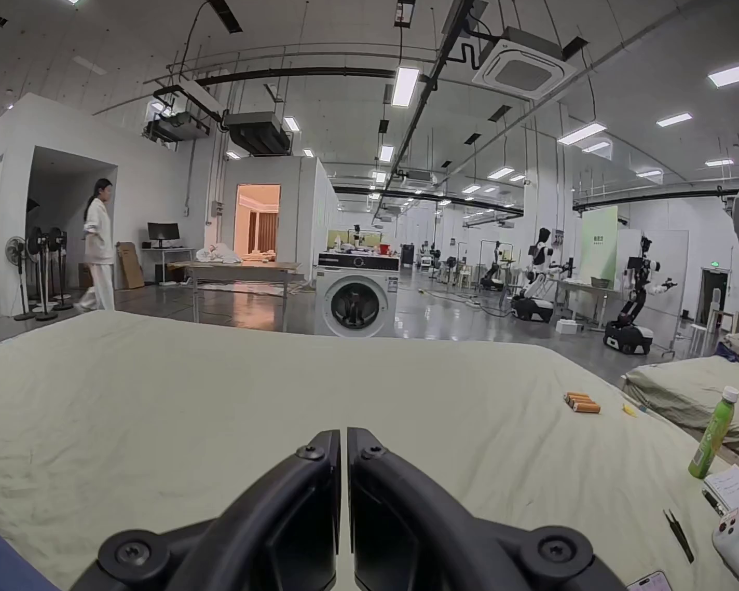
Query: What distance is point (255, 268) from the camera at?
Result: 1.98 metres
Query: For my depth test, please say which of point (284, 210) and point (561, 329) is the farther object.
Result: Point (284, 210)
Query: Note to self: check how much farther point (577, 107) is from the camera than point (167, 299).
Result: 1.50 metres
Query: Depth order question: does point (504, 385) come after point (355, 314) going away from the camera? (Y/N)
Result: N
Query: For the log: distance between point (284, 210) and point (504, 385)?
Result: 6.91 metres
